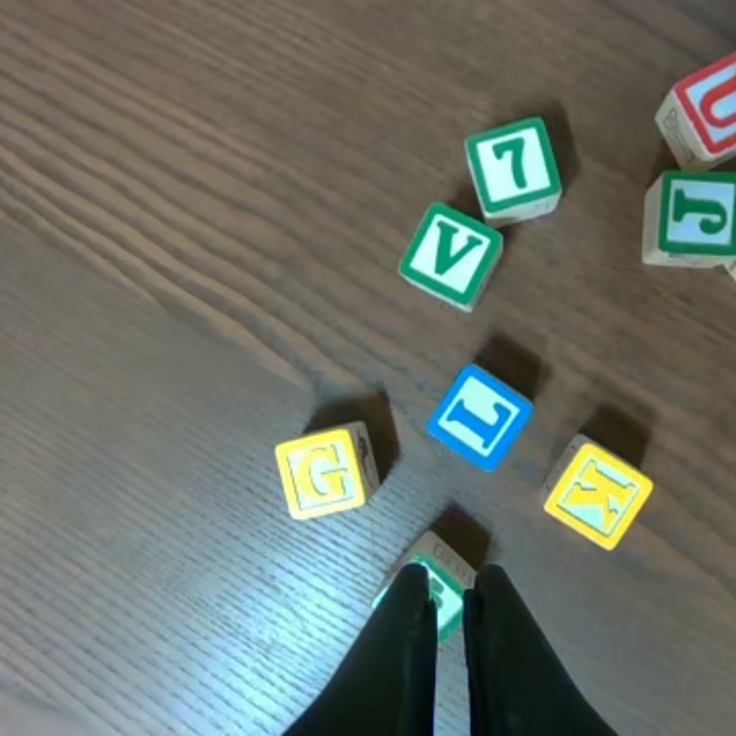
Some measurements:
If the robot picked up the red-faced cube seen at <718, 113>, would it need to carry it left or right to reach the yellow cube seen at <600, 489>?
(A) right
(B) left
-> B
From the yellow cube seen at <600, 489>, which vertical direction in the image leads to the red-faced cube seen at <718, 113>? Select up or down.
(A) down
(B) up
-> B
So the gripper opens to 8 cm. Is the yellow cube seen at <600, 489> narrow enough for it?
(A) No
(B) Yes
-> B
